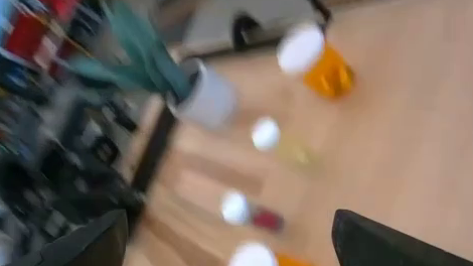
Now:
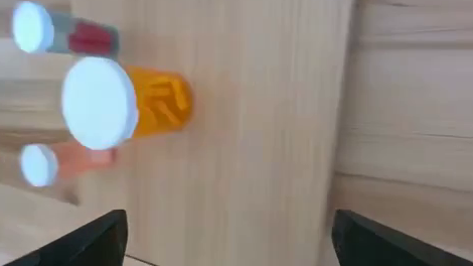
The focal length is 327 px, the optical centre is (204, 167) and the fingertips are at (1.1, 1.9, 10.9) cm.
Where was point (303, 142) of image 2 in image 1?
out of view
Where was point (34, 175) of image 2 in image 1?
out of view
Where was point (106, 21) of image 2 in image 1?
[280, 209]
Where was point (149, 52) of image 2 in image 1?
[302, 242]
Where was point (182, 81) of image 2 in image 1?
out of view
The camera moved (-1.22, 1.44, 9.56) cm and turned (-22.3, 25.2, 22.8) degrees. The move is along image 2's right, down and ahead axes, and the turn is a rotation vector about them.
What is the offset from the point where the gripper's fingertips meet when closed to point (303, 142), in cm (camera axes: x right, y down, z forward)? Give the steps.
Match in image 1: out of view, so can't triangulate
Depth ≈ 18.6 cm
Right of the camera = (x - centre x) · depth / focal length = (303 - 204) · 18.6 / 327 = 5.6 cm
Down from the camera = (y - centre y) · depth / focal length = (142 - 167) · 18.6 / 327 = -1.4 cm
From the fingertips = (right, down, depth) - fingertips = (5.6, -1.4, 18.6) - (1.1, 1.9, 10.9) = (4.5, -3.3, 7.7) cm
Between the fingers? no
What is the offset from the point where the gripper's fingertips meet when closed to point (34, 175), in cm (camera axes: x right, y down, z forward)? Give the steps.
Match in image 1: out of view, so can't triangulate
Depth ≈ 20.9 cm
Right of the camera = (x - centre x) · depth / focal length = (34 - 204) · 20.9 / 327 = -10.9 cm
Down from the camera = (y - centre y) · depth / focal length = (175 - 167) · 20.9 / 327 = 0.5 cm
From the fingertips = (right, down, depth) - fingertips = (-10.9, 0.5, 20.9) - (1.1, 1.9, 10.9) = (-12.0, -1.4, 10.0) cm
Between the fingers? no
